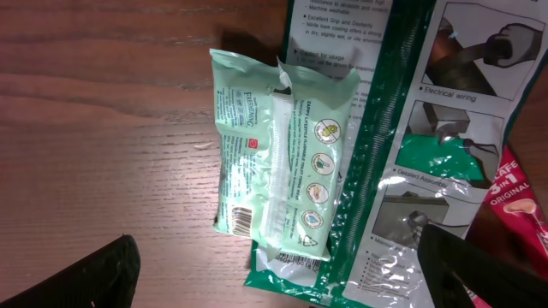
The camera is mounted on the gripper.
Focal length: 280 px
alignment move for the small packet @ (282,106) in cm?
Right 0.5 cm / up 3.5 cm
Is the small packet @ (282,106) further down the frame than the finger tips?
No
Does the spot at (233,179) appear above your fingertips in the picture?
Yes
